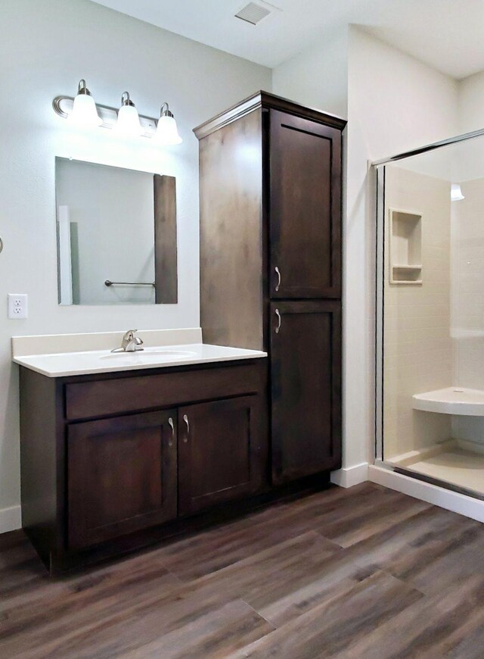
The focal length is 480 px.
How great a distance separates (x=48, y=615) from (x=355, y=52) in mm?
3004

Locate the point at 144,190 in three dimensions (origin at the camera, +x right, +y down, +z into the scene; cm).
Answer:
(-52, -74, 254)

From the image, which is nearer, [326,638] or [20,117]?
[326,638]

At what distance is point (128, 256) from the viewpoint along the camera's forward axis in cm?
250

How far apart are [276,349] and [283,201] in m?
0.76

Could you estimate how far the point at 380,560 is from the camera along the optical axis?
194cm

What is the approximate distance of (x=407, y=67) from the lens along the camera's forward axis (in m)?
2.98

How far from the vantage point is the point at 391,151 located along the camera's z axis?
2918mm

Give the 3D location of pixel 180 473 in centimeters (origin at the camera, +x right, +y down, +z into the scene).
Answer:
(-27, 63, 209)

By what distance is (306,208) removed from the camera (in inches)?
99.6

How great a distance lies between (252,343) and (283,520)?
88 cm

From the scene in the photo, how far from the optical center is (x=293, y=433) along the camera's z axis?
2.52 metres

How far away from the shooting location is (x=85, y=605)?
1.65 metres

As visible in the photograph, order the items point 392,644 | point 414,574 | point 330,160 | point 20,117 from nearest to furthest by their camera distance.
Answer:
point 392,644
point 414,574
point 20,117
point 330,160

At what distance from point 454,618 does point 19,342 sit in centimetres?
203

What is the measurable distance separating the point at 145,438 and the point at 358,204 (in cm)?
177

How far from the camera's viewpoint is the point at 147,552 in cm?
201

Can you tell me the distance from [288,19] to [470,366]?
7.91 feet

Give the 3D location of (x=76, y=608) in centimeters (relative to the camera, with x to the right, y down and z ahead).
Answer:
(-57, 96, 164)

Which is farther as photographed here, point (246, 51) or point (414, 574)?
point (246, 51)

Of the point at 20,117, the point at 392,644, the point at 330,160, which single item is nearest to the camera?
the point at 392,644

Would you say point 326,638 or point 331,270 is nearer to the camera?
point 326,638

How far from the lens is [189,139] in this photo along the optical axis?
8.86 ft
